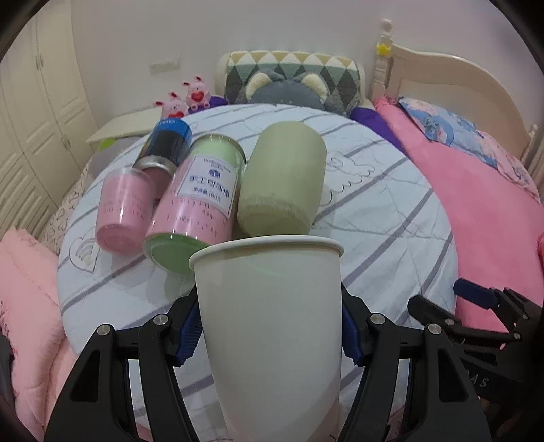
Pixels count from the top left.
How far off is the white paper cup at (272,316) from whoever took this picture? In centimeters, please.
~6.7 cm

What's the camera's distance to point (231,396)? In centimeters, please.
~6.5 cm

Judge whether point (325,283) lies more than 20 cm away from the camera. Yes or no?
no

